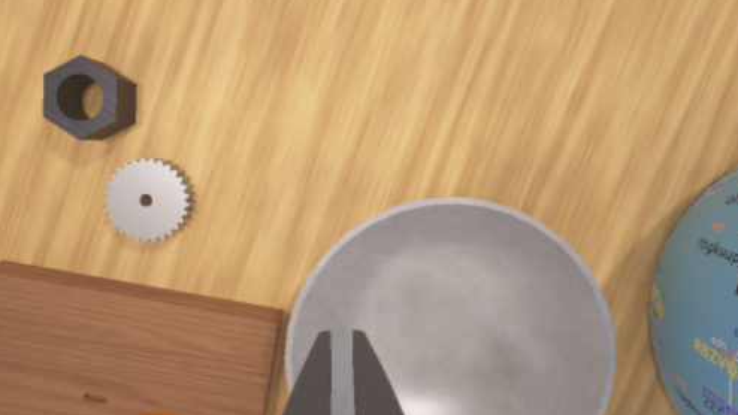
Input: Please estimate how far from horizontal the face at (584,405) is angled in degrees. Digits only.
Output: 69
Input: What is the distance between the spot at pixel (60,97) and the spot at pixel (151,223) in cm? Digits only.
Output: 8.1
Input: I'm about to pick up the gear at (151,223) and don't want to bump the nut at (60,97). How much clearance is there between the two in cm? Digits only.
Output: 2.0
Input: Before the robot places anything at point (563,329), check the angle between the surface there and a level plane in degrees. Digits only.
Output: 56
